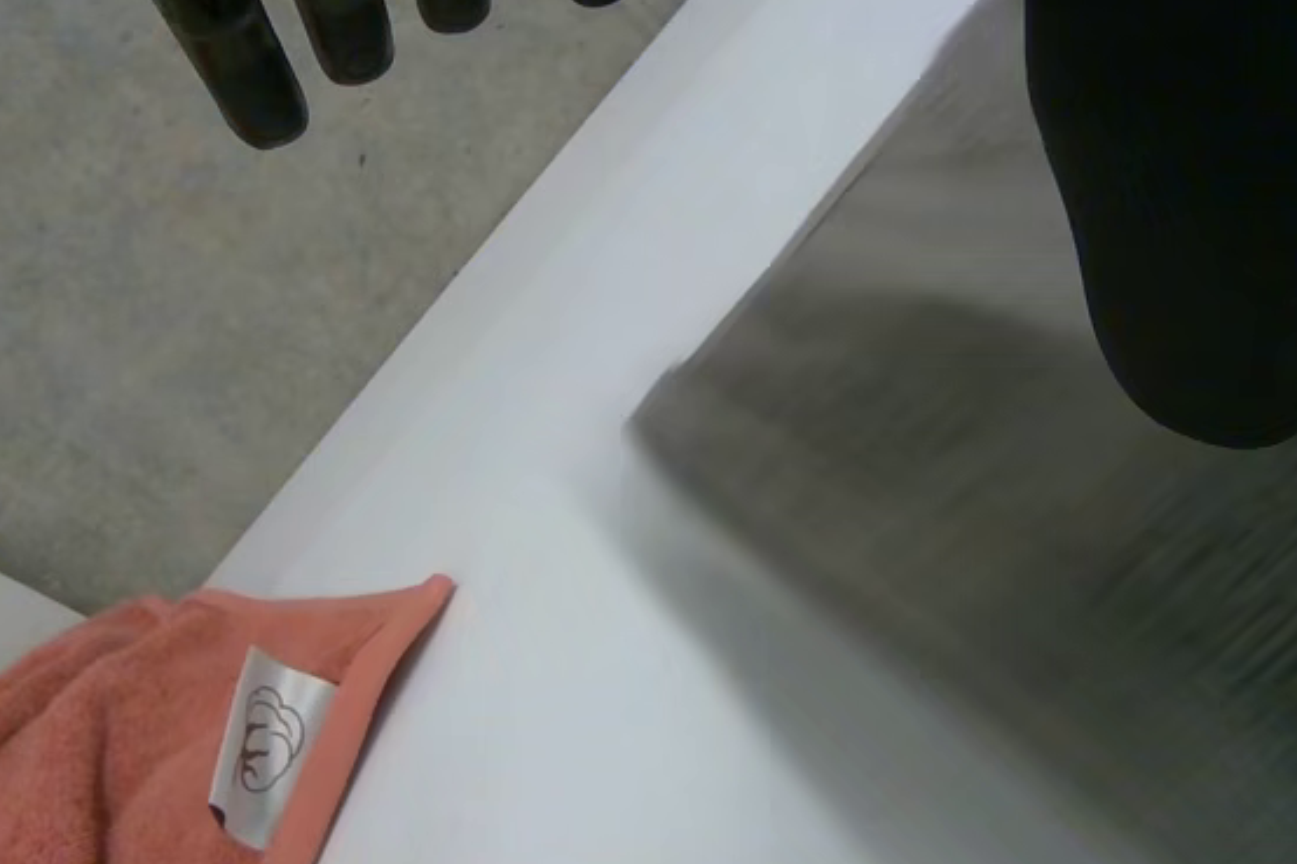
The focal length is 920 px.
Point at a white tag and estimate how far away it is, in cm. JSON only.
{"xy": [258, 745], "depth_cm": 28.1}
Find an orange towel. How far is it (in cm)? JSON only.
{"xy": [59, 787], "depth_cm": 34.3}
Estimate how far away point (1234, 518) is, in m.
0.139
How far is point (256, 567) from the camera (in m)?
0.556
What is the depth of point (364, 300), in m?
0.641
